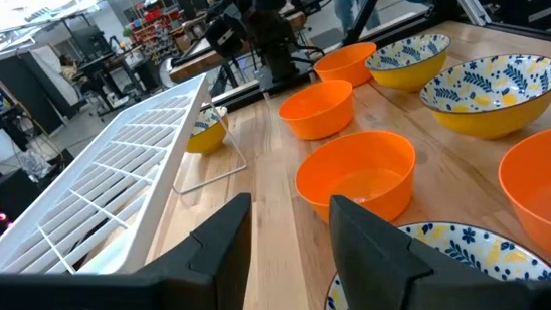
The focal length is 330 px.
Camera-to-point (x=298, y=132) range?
50.4 cm
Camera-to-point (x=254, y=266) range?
33.2 cm
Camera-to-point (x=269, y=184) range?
44.4 cm
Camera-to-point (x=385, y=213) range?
29.8 cm
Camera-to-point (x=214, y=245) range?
6.8 cm
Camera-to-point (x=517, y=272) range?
18.9 cm
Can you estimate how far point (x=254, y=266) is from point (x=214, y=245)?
28.1 cm
